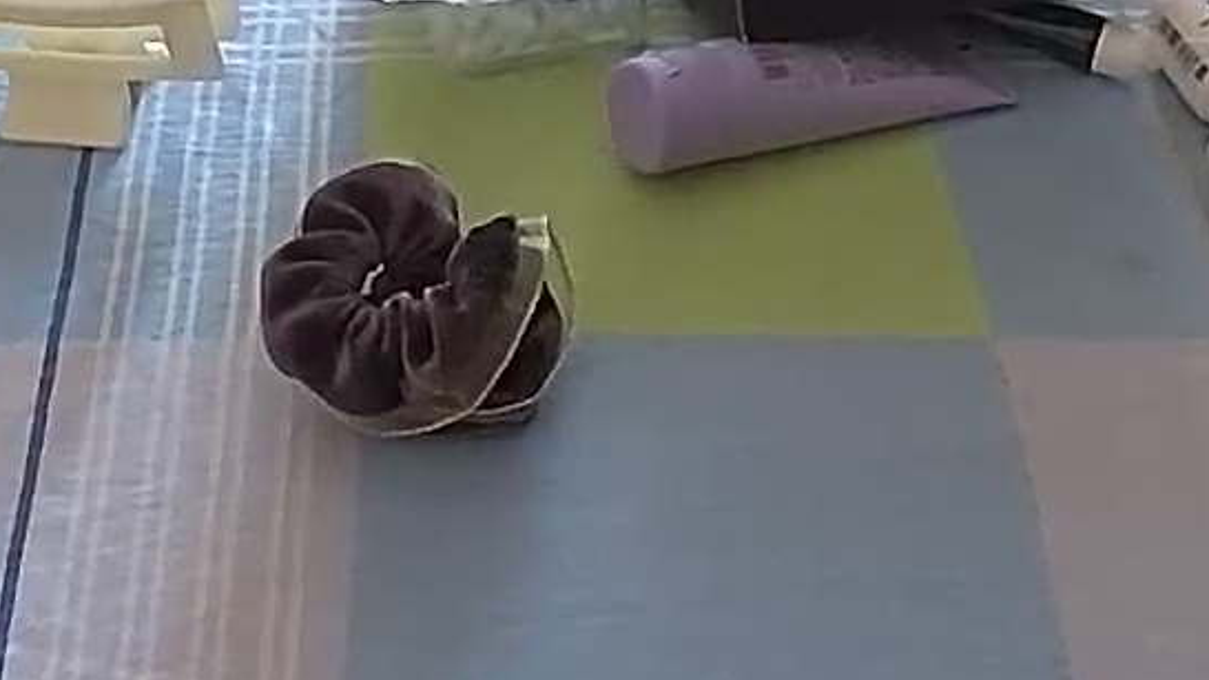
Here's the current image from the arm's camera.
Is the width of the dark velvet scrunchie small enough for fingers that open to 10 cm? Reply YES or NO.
YES
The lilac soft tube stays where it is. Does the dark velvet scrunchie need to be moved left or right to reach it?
right
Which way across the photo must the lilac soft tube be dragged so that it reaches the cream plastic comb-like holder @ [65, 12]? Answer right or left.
left
